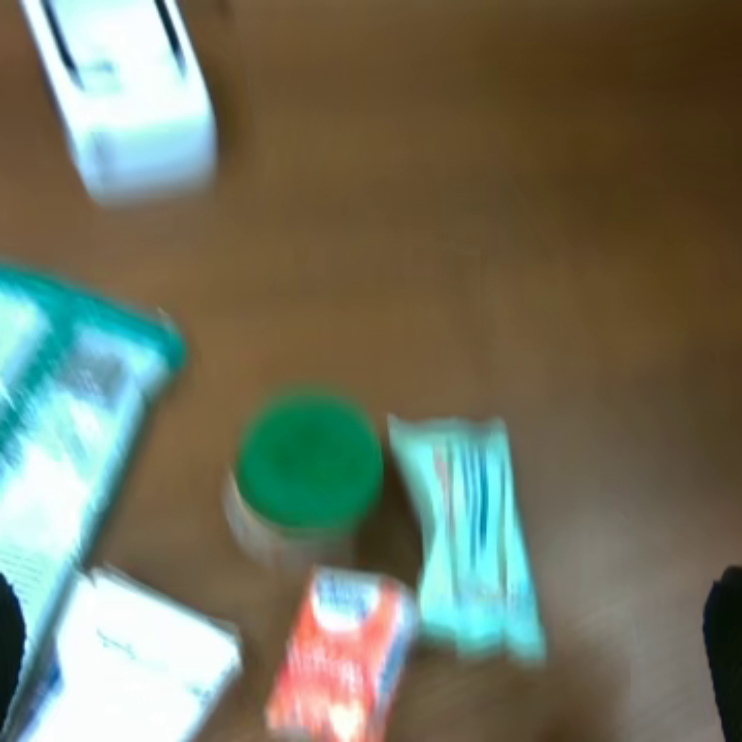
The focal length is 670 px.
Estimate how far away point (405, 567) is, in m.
0.38
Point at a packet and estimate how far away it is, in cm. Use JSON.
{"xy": [452, 452], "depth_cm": 37.1}
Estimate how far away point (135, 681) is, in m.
0.30
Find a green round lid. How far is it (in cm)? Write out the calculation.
Position in the image: (310, 470)
Endpoints: (238, 460), (382, 460)
Size in the image = 382 - 238 = 144 px
Real size: about 6.5 cm
Distance = focal length * real size / size in the image = 670 * 6.5 / 144 = 30.2 cm
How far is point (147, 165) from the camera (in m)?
0.43
